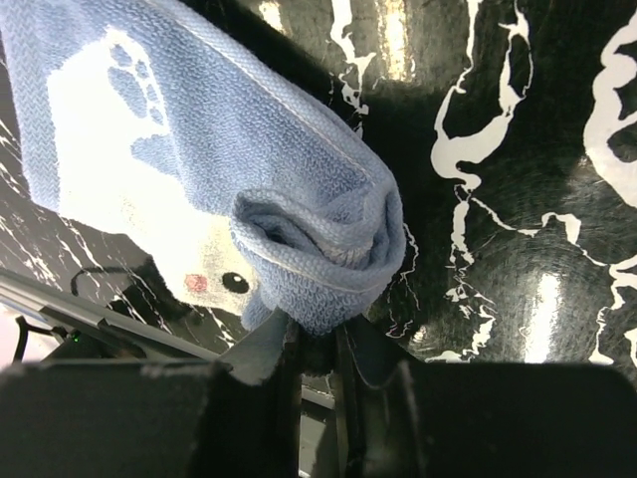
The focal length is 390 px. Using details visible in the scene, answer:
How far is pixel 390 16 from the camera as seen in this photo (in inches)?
4.04

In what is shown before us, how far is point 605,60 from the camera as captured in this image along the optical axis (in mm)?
87

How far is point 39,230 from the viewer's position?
335mm

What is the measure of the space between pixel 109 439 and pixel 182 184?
133mm

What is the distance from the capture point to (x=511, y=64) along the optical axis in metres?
0.10

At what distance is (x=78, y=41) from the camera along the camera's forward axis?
0.13 metres

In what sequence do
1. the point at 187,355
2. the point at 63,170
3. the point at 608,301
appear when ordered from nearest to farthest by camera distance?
the point at 608,301 < the point at 63,170 < the point at 187,355

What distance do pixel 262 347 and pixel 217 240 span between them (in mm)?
85

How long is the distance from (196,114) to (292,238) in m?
0.06

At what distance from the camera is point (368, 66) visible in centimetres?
11.4

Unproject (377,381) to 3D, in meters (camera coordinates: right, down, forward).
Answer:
(0.009, 0.022, 0.063)

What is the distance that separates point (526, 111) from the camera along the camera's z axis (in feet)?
0.33

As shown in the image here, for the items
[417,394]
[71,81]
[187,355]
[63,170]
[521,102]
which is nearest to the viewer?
[417,394]

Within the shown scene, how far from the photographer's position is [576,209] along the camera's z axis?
110mm

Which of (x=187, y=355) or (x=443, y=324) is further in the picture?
(x=187, y=355)

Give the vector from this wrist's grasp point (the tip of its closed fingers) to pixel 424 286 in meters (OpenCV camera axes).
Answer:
(0.043, -0.002, 0.008)

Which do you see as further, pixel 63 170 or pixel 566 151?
pixel 63 170

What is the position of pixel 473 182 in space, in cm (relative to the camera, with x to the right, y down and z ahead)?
(4.7, -1.9, 12.0)

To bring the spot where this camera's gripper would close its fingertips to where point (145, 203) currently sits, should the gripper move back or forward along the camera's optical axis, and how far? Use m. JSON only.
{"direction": "forward", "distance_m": 0.022}

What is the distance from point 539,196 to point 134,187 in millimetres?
156

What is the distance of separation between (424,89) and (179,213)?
0.11 metres

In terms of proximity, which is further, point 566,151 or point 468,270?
point 468,270

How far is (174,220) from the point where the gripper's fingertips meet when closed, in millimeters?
72

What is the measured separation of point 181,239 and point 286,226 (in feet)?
0.26

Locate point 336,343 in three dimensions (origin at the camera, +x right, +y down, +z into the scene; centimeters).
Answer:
(0.4, 2.6, 10.3)

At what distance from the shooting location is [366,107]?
0.12 m

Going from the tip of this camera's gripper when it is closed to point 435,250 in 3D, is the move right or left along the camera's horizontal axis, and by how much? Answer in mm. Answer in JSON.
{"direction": "right", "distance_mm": 43}
